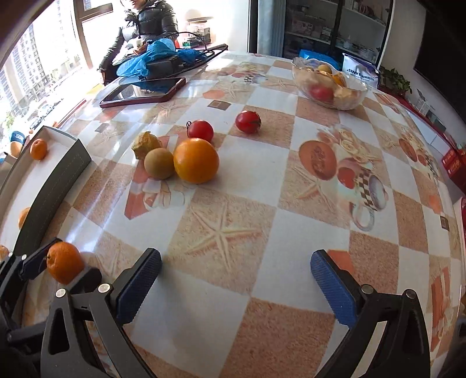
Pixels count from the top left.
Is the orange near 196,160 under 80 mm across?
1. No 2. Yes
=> 2
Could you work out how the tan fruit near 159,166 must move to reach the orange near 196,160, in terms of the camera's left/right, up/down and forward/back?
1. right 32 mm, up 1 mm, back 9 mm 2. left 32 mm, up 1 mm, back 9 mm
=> 1
